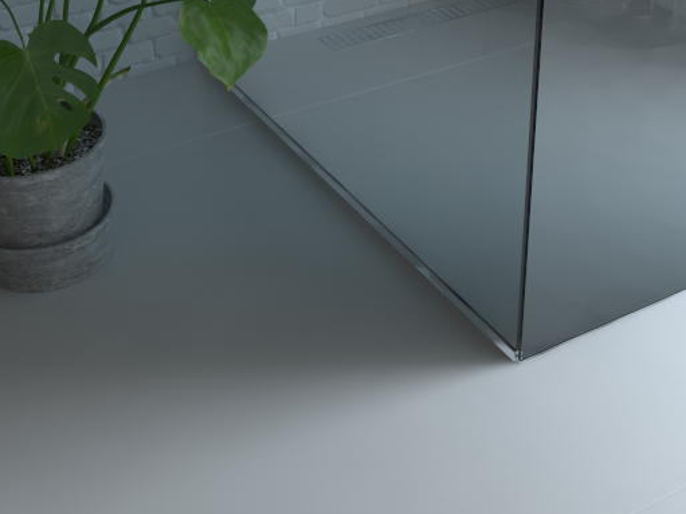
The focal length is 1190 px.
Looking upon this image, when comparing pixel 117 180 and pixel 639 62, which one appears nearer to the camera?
pixel 639 62

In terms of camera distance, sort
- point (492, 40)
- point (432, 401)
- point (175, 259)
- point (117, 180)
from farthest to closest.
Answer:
point (117, 180) → point (175, 259) → point (432, 401) → point (492, 40)

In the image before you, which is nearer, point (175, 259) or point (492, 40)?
point (492, 40)

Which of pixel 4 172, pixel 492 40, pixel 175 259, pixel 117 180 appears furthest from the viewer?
pixel 117 180

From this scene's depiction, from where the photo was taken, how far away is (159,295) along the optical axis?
7.55ft

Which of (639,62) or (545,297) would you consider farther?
(545,297)

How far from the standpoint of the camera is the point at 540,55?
1.76 metres

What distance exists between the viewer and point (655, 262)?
2.18 meters

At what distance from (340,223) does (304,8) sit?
0.46 metres

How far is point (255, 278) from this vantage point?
2337 mm

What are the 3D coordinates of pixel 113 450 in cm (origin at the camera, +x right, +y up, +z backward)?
(-37, -31, -198)

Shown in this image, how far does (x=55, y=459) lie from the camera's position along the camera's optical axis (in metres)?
1.96

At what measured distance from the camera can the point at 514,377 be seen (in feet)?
6.87

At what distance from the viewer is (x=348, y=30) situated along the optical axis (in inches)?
90.1

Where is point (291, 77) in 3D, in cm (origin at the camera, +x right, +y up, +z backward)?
(-11, 40, -261)

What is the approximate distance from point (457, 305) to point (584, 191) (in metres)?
0.39

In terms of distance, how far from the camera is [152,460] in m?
1.96

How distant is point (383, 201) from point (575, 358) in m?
0.51

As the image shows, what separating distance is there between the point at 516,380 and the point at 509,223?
0.93 feet

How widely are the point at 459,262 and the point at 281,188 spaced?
555mm

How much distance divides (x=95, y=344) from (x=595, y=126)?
98 centimetres

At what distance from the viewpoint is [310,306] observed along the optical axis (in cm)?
226

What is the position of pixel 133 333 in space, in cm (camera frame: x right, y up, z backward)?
(-39, -14, -221)
